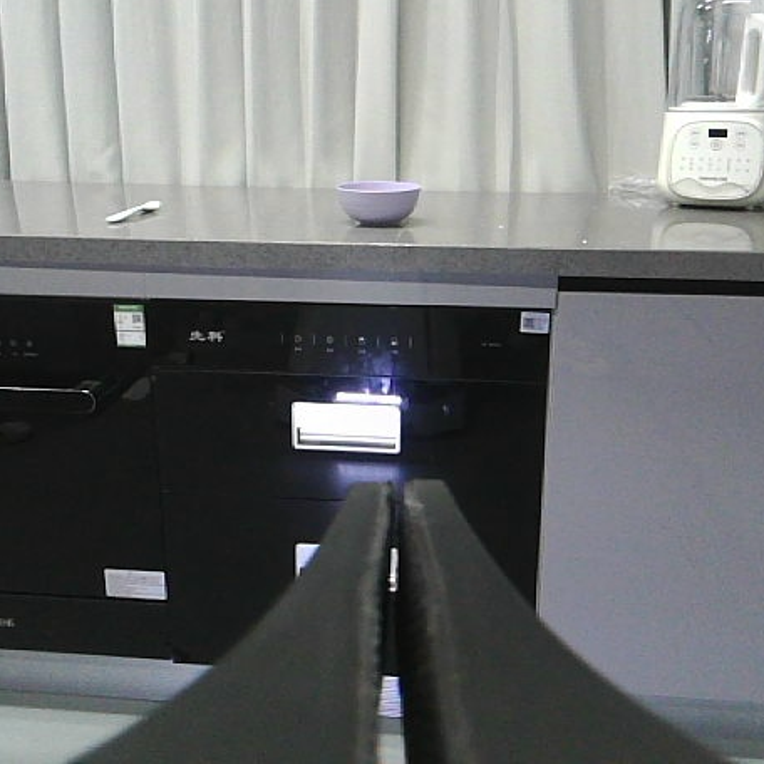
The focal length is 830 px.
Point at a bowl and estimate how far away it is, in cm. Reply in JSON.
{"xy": [379, 203], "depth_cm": 123.8}
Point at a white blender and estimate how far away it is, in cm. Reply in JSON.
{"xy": [733, 42], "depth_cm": 145.7}
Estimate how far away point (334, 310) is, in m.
1.190
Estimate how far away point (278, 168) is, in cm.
177.3
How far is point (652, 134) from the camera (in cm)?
168.6
